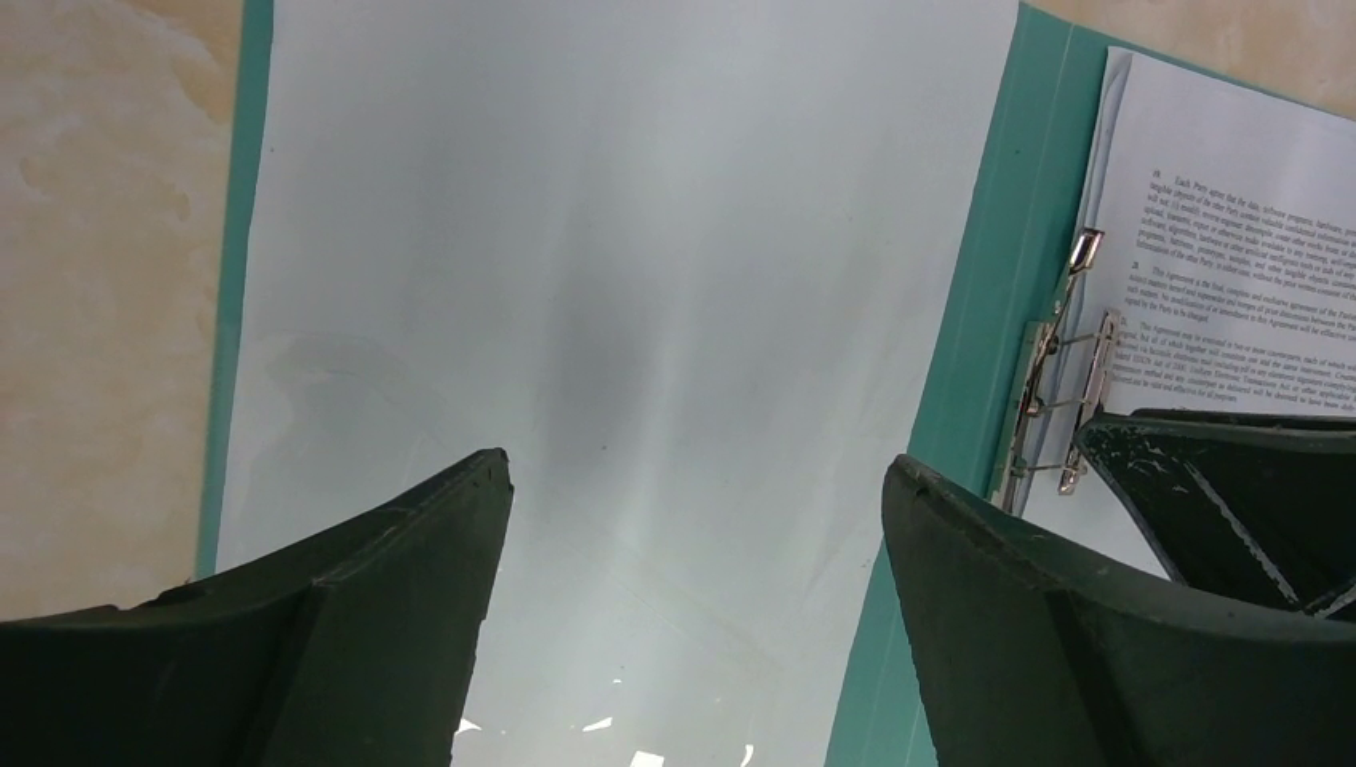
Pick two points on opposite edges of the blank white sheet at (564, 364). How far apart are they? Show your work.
Actual size ≈ 21.5 cm
Edges: (241, 329), (917, 403)
Size in the image = sqrt((917 - 241)^2 + (403 - 329)^2) = 680 px
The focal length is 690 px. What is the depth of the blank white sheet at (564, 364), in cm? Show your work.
Depth = focal length * actual size / size in the image = 690 * 21.5 / 680 = 21.8 cm
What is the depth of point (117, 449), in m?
0.183
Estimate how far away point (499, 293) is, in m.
0.204
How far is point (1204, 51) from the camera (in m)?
0.261
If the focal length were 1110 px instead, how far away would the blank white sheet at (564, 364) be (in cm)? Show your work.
Depth = focal length * actual size / size in the image = 1110 * 21.5 / 680 = 35.1 cm
